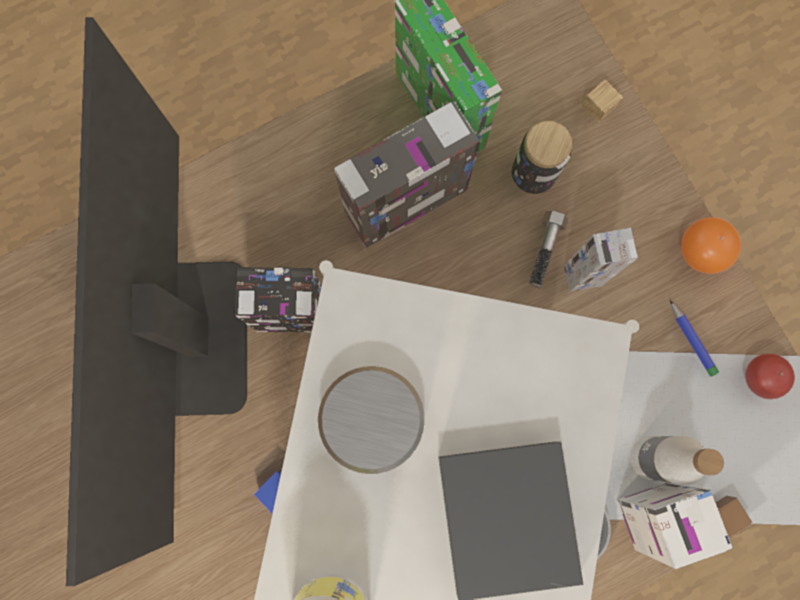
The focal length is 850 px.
Estimate how far from the lens the jar near (541, 157) is. Answer in inches. No need to be exact. Reply in plain English.
Answer:
About 45 inches.
Give the depth of the block near (601, 100) relative to the camera. Answer in inches. No need to be exact. Reply in plain English.
Answer:
Somewhere near 49 inches.
Relative to the spot at pixel (305, 506), how far back does the spot at pixel (60, 111) sit in inches? No need to be exact. Reply in plain English.
Answer:
The spot at pixel (60, 111) sits 58 inches further back.
Is the spot at pixel (155, 499) located more distant from the camera compared to the spot at pixel (85, 326)? Write 1 for yes and 0 for no.
Answer:
1
Say the depth of the monitor near (137, 325). Answer in inches. No need to be exact. Reply in plain English.
Answer:
Estimated at 37 inches.
Depth order question: does the spot at pixel (506, 89) come after the spot at pixel (752, 268) going away from the camera? Write 1 for yes and 0 for no.
Answer:
0
